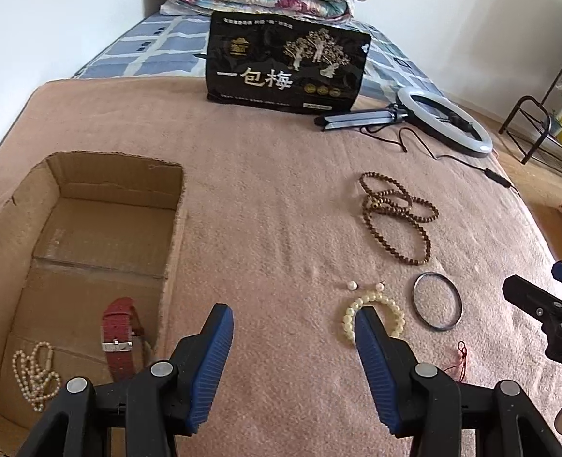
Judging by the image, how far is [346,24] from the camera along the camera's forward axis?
112.4 cm

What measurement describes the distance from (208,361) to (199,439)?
0.154 meters

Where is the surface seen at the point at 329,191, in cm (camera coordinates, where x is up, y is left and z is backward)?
(4.5, -5.8, -35.7)

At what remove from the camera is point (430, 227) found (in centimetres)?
35.3

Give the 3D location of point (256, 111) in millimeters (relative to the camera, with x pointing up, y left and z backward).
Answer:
(183, 39, -441)

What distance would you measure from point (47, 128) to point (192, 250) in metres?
0.342

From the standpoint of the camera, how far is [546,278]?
1.135ft

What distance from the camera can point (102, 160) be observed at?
0.245 meters

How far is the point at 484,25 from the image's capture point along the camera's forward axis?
1181 millimetres

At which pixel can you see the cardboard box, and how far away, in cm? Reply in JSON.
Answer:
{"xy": [175, 231], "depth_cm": 20.9}

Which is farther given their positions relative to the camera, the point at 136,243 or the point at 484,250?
the point at 484,250

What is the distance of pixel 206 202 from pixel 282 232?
8.7 cm

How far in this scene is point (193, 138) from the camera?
0.374 meters

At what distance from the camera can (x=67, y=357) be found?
0.595 ft

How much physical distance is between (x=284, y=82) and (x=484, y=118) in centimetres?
201.1

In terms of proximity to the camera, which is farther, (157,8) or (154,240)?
(157,8)

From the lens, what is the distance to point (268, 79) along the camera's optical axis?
40.6cm

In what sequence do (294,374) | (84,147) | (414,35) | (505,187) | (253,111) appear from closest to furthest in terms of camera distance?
(294,374) < (84,147) < (253,111) < (505,187) < (414,35)

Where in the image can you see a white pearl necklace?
(35, 374)

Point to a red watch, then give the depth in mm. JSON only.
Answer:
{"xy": [119, 338], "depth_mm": 157}
